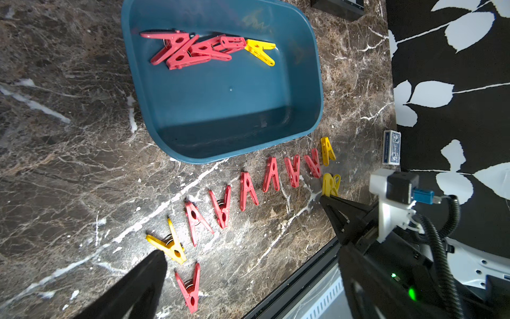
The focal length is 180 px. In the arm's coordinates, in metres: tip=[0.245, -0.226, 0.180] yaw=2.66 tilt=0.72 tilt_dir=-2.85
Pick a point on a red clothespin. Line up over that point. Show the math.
Red clothespin: pixel (190, 293)
Where the gripper would land: (183, 197)
Error right in the image ≈ 0.007 m
Error up in the image ≈ -0.115 m
Image right, in the arm's axes = (cos(yaw), sin(yaw)) = (cos(2.66), sin(2.66)) = (-0.886, 0.463)
Image up, in the arm's axes = (-sin(yaw), cos(yaw)) = (-0.463, -0.886)
Move = error right × image right + error up × image up = 0.007 × (-0.886, 0.463) + (-0.115) × (-0.463, -0.886) = (0.047, 0.105) m
Target = tip + move = (0.245, -0.226) + (0.047, 0.105) = (0.292, -0.121) m
Distance to move = √(0.047² + 0.105²) = 0.115 m
Lined up already (within 0.02 m)? 0.115 ≥ 0.02, so no
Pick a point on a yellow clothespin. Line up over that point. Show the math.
Yellow clothespin: pixel (172, 248)
Where the gripper would land: (183, 197)
Error right in the image ≈ -0.014 m
Error up in the image ≈ -0.056 m
Image right, in the arm's axes = (cos(yaw), sin(yaw)) = (cos(2.66), sin(2.66)) = (-0.886, 0.463)
Image up, in the arm's axes = (-sin(yaw), cos(yaw)) = (-0.463, -0.886)
Move = error right × image right + error up × image up = -0.014 × (-0.886, 0.463) + (-0.056) × (-0.463, -0.886) = (0.038, 0.043) m
Target = tip + move = (0.245, -0.226) + (0.038, 0.043) = (0.283, -0.183) m
Distance to move = √(0.038² + 0.043²) = 0.057 m
Lined up already (within 0.02 m)? 0.057 ≥ 0.02, so no
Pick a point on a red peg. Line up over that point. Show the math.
Red peg: pixel (247, 185)
Where the gripper would land: (183, 197)
Error right in the image ≈ 0.090 m
Error up in the image ≈ 0.009 m
Image right, in the arm's axes = (cos(yaw), sin(yaw)) = (cos(2.66), sin(2.66)) = (-0.886, 0.463)
Image up, in the arm's axes = (-sin(yaw), cos(yaw)) = (-0.463, -0.886)
Move = error right × image right + error up × image up = 0.090 × (-0.886, 0.463) + 0.009 × (-0.463, -0.886) = (-0.084, 0.034) m
Target = tip + move = (0.245, -0.226) + (-0.084, 0.034) = (0.161, -0.192) m
Distance to move = √((-0.084)² + 0.034²) = 0.091 m
Lined up already (within 0.02 m)? 0.091 ≥ 0.02, so no
